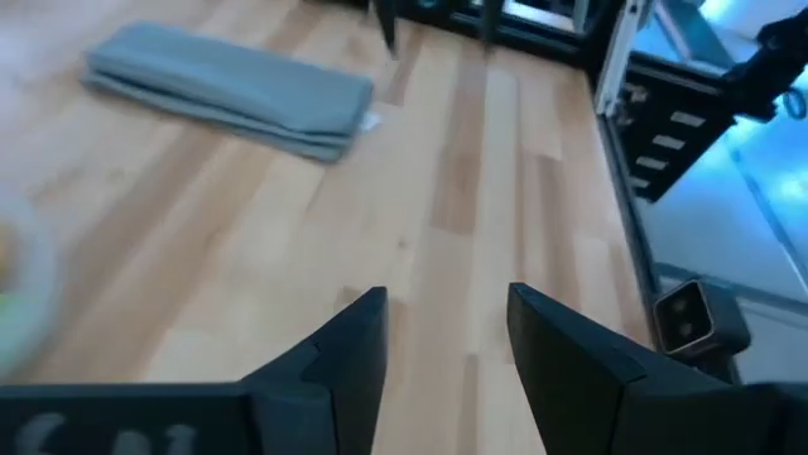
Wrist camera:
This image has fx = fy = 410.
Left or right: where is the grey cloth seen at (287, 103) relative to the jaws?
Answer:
Left.
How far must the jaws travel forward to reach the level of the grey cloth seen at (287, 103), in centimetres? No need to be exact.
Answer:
29 centimetres.
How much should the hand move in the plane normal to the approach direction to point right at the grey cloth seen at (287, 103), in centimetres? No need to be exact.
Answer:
Left by 12 centimetres, up by 4 centimetres.
